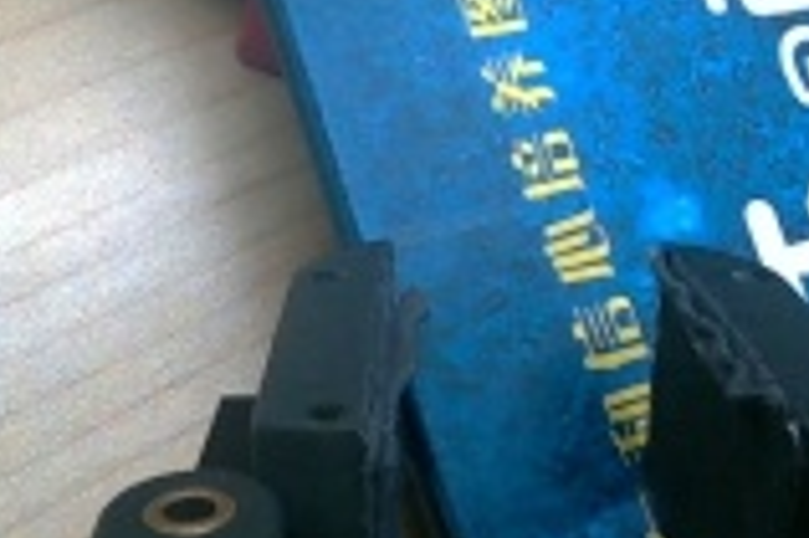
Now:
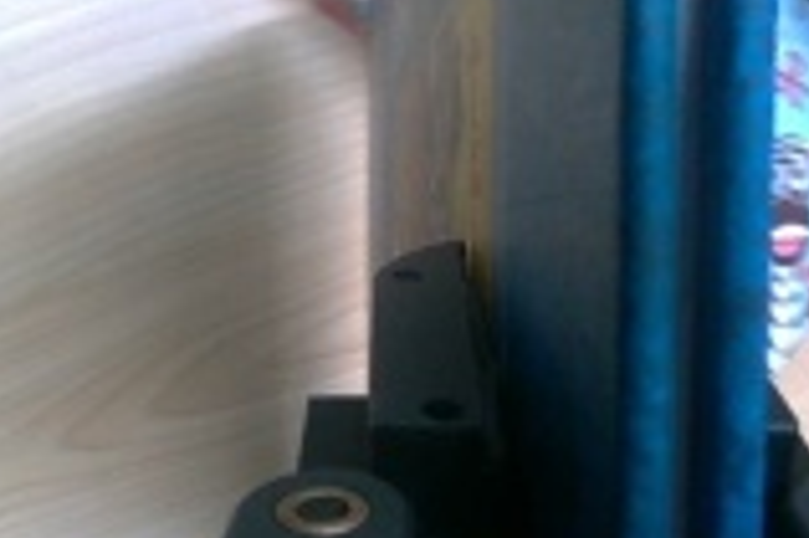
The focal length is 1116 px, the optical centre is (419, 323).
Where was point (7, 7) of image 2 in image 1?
out of view
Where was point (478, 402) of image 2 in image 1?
on the gripper
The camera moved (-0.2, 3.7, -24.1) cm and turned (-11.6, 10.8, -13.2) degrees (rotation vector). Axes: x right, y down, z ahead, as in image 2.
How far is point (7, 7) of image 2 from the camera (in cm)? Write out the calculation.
In image 1: out of view, so can't triangulate
Depth by eye ≈ 31.9 cm
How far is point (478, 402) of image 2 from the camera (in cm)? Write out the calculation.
In image 1: it moves with the camera, so can't triangulate
Depth by eye ≈ 9.0 cm
